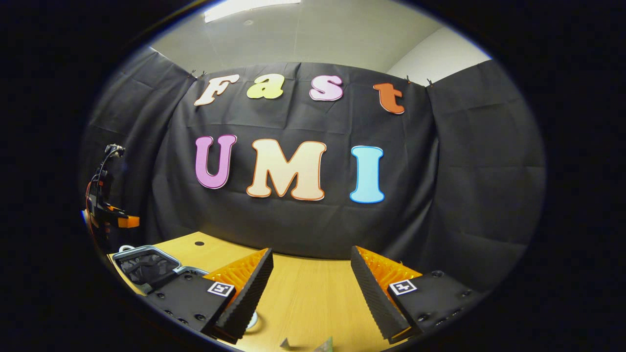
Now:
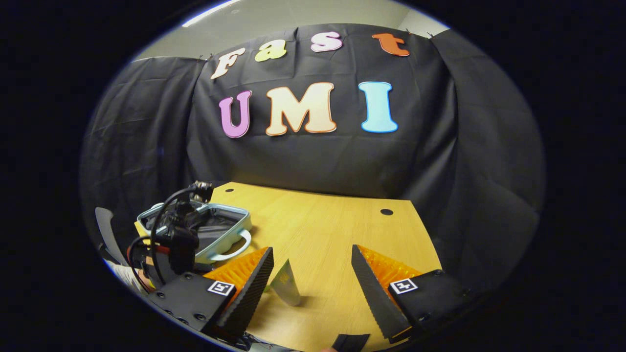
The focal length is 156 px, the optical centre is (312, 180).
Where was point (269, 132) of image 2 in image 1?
[250, 191]
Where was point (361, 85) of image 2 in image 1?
[354, 149]
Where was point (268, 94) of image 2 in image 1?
[254, 144]
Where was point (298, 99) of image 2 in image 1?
[287, 159]
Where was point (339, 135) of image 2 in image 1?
[326, 204]
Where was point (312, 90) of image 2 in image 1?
[303, 149]
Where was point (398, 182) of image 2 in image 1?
[378, 246]
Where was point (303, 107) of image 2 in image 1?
[292, 169]
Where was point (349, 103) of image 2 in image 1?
[340, 169]
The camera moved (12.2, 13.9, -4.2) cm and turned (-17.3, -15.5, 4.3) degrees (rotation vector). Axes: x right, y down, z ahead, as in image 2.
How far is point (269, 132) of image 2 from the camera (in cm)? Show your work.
Same point in image 1: (250, 191)
Lens distortion: too large to triangulate
Estimated depth: about 76.5 cm
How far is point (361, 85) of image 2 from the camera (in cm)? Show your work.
Same point in image 1: (354, 149)
Lens distortion: too large to triangulate
Estimated depth: about 60.2 cm
